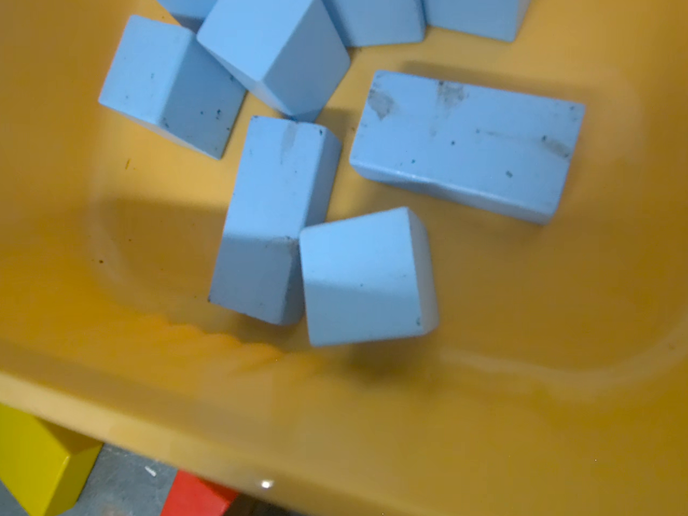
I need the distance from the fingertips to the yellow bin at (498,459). 0.041 metres.
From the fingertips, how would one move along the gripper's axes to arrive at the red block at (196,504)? 0.052 metres left, then 0.014 metres down, then 0.001 metres back.
